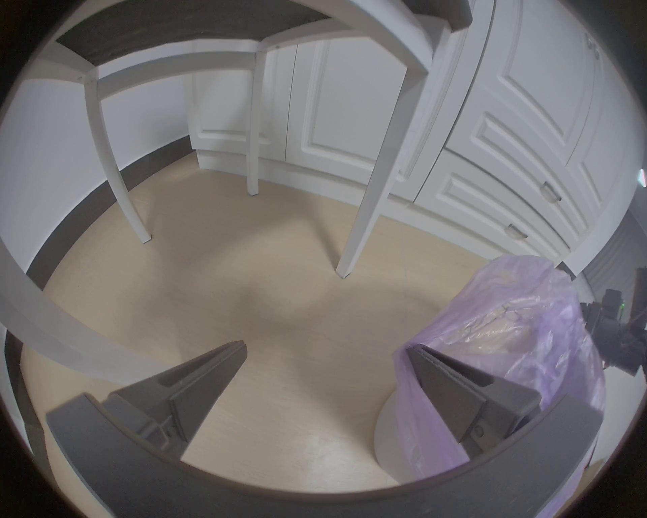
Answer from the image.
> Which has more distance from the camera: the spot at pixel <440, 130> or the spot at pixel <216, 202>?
The spot at pixel <216, 202> is deeper.
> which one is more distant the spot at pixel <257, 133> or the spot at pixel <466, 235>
It's the spot at pixel <466, 235>.
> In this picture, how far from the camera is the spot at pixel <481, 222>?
43cm or so.
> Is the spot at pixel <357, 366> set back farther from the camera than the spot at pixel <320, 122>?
no
